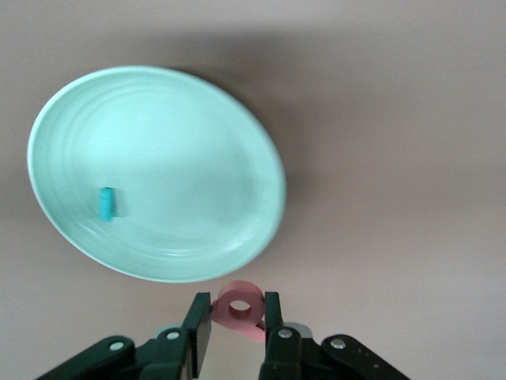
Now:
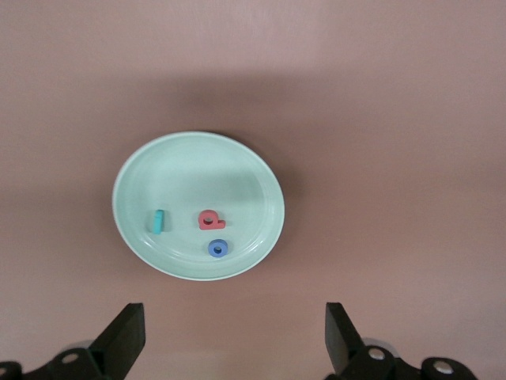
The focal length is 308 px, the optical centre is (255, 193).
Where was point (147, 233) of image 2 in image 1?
[92, 219]
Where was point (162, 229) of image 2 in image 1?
[113, 213]
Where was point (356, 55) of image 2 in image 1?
out of view
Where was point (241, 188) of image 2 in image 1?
[223, 158]
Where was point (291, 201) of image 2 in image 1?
[296, 179]
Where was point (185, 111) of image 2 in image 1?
[131, 33]
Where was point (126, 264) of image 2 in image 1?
[74, 256]
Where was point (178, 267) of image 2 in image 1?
[139, 264]
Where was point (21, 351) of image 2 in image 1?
out of view
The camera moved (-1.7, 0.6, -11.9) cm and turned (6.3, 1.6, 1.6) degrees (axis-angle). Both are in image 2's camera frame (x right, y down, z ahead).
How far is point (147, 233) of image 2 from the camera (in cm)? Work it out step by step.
Match in image 1: (92, 219)
Lens distortion: small
Corrected for the turn = (92, 219) rotated by (-6.3, -1.6, -1.6) degrees = (79, 259)
Parallax in x = 79 - 147 = -68 px
Pixels from centre = 79 - 255 = -176 px
Depth = (focal length × move right - pixels from centre × move ahead) / parallax = (308 × (-1.7) - (-176) × (-11.9)) / (-68) = (-523.6 - 2094.4) / (-68) = -2618 / (-68) = 38.5 cm
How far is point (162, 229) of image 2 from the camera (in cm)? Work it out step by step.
Match in image 1: (113, 213)
Lens distortion: small
Corrected for the turn = (113, 213) rotated by (-6.3, -1.6, -1.6) degrees = (101, 252)
Parallax in x = 101 - 162 = -61 px
Pixels from centre = 101 - 255 = -154 px
Depth = (focal length × move right - pixels from centre × move ahead) / parallax = (308 × (-1.7) - (-154) × (-11.9)) / (-61) = (-523.6 - 1832.6) / (-61) = -2356.2 / (-61) = 38.6 cm
